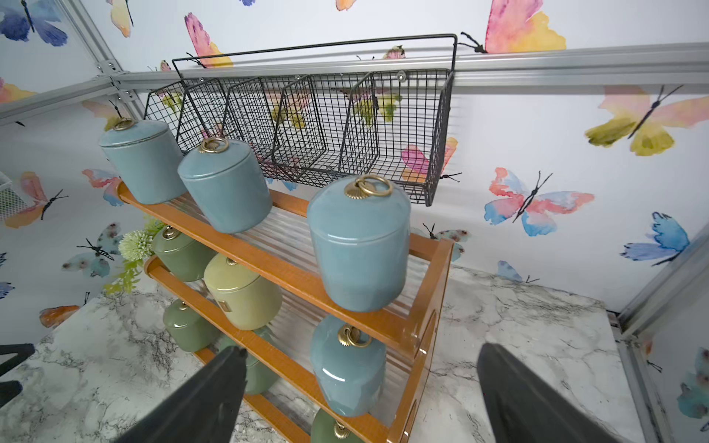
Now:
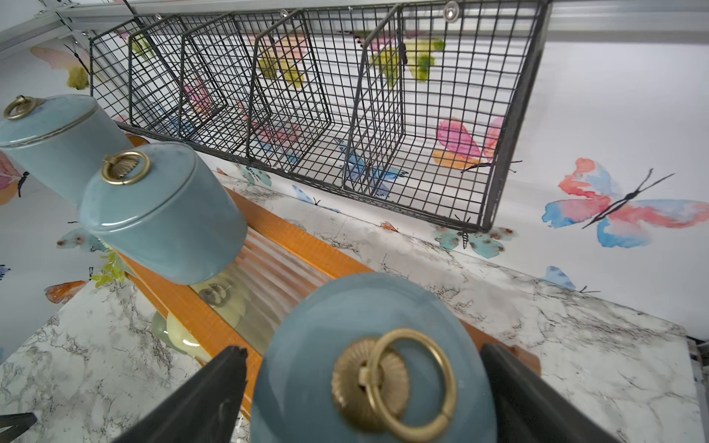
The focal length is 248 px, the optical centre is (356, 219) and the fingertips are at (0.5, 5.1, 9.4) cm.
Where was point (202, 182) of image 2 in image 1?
[252, 162]
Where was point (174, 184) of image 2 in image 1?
[239, 157]
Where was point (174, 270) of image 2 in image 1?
[223, 220]
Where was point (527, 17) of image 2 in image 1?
[442, 78]
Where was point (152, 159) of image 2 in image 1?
[226, 144]
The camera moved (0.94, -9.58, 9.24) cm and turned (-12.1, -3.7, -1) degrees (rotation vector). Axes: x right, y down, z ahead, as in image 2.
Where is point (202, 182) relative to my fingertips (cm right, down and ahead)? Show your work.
Match in image 1: (252, 162)
Lens distortion: small
With the camera's turn undone = (252, 162) rotated by (12.1, 3.7, 1) degrees = (265, 104)
Disparity in y = 104 - 182 = -78 px
Pixels from centre = 104 - 219 = -115 px
Depth = (focal length * move down - pixels from centre * move ahead) / disparity = (248 * (-9.58) - (-115) * 9.24) / (-78) = (-2375.84 - (-1062.6)) / (-78) = -1313.24 / (-78) = 16.8 cm
Right of the camera = (x - centre x) * depth / focal length = (202 - 356) * 16.8 / 248 = -10.4 cm
Down from the camera = (y - centre y) * depth / focal length = (182 - 219) * 16.8 / 248 = -2.5 cm
Offset = (right, down, depth) - fingertips = (-10.4, -2.5, 16.8) - (0.5, 5.1, 9.4) = (-10.9, -7.6, 7.4) cm
Would closing now pinch that exact spot? no
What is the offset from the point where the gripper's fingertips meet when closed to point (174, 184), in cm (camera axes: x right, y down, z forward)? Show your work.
Match in image 1: (239, 157)
Lens distortion: small
With the camera's turn undone = (239, 157) rotated by (12.1, 3.7, 1) degrees = (251, 98)
Disparity in y = 98 - 184 = -86 px
Pixels from centre = 98 - 219 = -121 px
Depth = (focal length * move down - pixels from centre * move ahead) / disparity = (248 * (-9.58) - (-121) * 9.24) / (-86) = (-2375.84 - (-1118.04)) / (-86) = -1257.8 / (-86) = 14.6 cm
Right of the camera = (x - centre x) * depth / focal length = (174 - 356) * 14.6 / 248 = -10.7 cm
Down from the camera = (y - centre y) * depth / focal length = (184 - 219) * 14.6 / 248 = -2.1 cm
Offset = (right, down, depth) - fingertips = (-10.7, -2.1, 14.6) - (0.5, 5.1, 9.4) = (-11.2, -7.2, 5.2) cm
Would closing now pinch that exact spot? no
